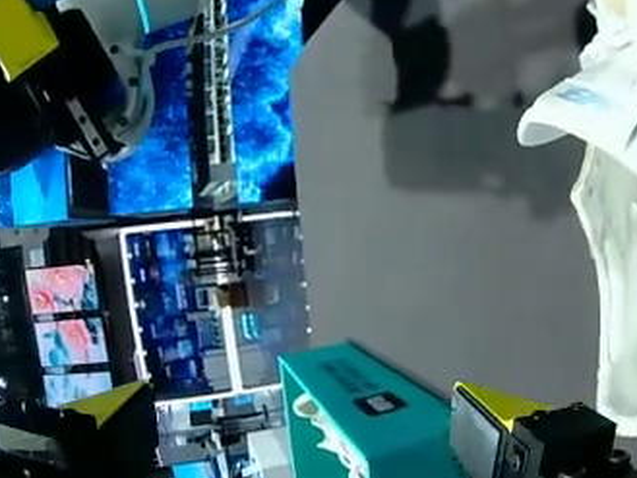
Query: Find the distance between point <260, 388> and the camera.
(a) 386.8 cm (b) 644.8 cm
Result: (b)
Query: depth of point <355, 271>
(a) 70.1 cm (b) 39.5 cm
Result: (a)
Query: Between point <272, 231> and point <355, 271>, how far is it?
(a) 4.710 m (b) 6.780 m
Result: (a)
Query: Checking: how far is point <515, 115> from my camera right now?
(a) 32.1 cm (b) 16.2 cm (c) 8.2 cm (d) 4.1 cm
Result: (a)
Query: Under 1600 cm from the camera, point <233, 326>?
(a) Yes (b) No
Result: (a)
